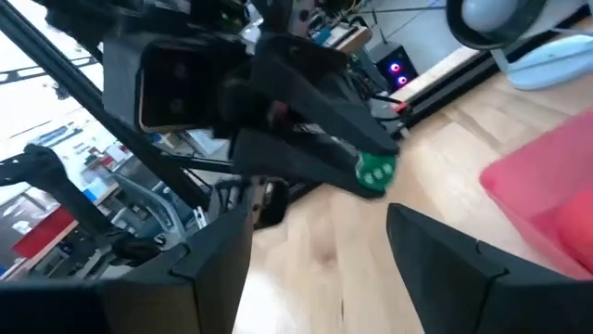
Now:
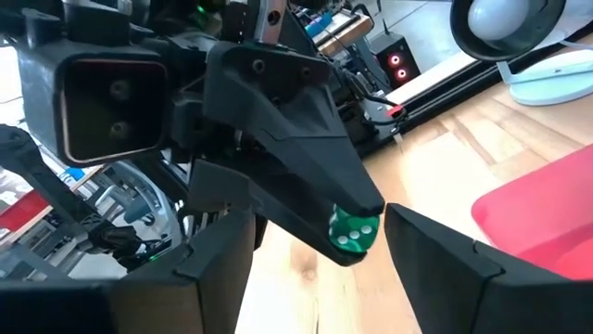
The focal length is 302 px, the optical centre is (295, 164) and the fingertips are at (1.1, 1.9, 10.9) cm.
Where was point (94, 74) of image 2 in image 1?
[165, 58]
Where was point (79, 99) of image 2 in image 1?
[152, 78]
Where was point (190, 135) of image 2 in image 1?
[234, 110]
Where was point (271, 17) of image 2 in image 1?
[301, 14]
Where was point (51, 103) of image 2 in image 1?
[134, 79]
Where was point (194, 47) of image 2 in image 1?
[236, 40]
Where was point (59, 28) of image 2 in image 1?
[139, 22]
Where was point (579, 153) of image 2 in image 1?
[575, 118]
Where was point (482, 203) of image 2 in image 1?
[489, 172]
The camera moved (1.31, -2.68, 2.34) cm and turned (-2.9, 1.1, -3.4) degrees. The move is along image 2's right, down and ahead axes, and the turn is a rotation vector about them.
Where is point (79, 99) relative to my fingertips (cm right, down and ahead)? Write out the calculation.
In image 1: (152, 78)
Lens distortion: small
Without the rotation = (152, 78) rotated by (2.9, -1.1, 3.4) degrees = (148, 52)
Parallax in x = 148 - 79 = 69 px
Pixels from centre = 148 - 295 = -147 px
Depth = (focal length · move right - pixels from centre · move ahead) / parallax = (302 · 1.31 - (-147) · 2.34) / 69 = (395.62 - (-343.98)) / 69 = 739.6 / 69 = 10.7 cm
Right of the camera = (x - centre x) · depth / focal length = (79 - 295) · 10.7 / 302 = -7.7 cm
Down from the camera = (y - centre y) · depth / focal length = (99 - 164) · 10.7 / 302 = -2.3 cm
Offset = (right, down, depth) - fingertips = (-7.7, -2.3, 10.7) - (1.1, 1.9, 10.9) = (-8.8, -4.2, -0.2) cm
Between the fingers? no
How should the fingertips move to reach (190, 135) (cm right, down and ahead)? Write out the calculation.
In image 1: (234, 110)
Lens distortion: small
Without the rotation = (234, 110) rotated by (2.9, -1.1, 3.4) degrees = (231, 90)
Parallax in y = 90 - 135 = -45 px
Pixels from centre = 90 - 164 = -74 px
Depth = (focal length · move down - pixels from centre · move ahead) / parallax = (302 · (-2.68) - (-74) · 2.34) / (-45) = (-809.36 - (-173.16)) / (-45) = -636.2 / (-45) = 14.1 cm
Right of the camera = (x - centre x) · depth / focal length = (190 - 295) · 14.1 / 302 = -4.9 cm
Down from the camera = (y - centre y) · depth / focal length = (135 - 164) · 14.1 / 302 = -1.4 cm
Offset = (right, down, depth) - fingertips = (-4.9, -1.4, 14.1) - (1.1, 1.9, 10.9) = (-6.0, -3.3, 3.2) cm
Between the fingers? no
